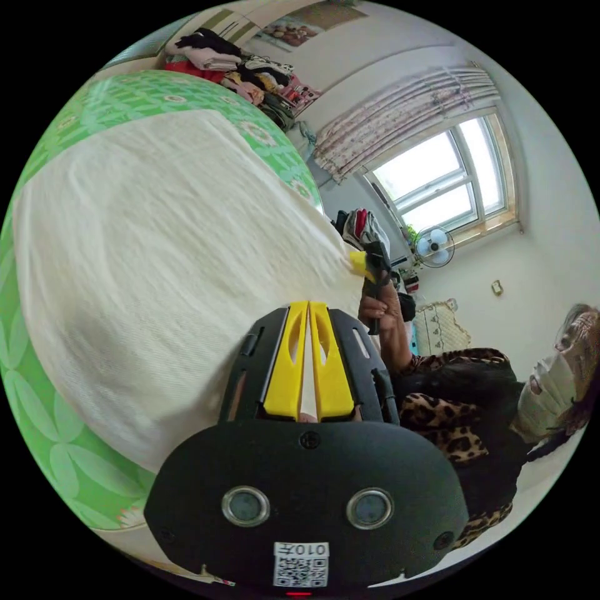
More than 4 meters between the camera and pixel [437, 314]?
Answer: No.
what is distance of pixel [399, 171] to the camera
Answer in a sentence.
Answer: The depth is 1.87 meters.
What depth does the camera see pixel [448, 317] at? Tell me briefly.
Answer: Somewhere near 2.13 meters.
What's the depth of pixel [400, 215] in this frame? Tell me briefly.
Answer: Somewhere near 2.35 meters.
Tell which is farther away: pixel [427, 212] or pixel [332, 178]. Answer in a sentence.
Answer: Pixel [427, 212] is the farther one.
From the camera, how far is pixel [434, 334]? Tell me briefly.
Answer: 2.18 meters from the camera.
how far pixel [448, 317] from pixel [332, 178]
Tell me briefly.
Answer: ~2.55 meters
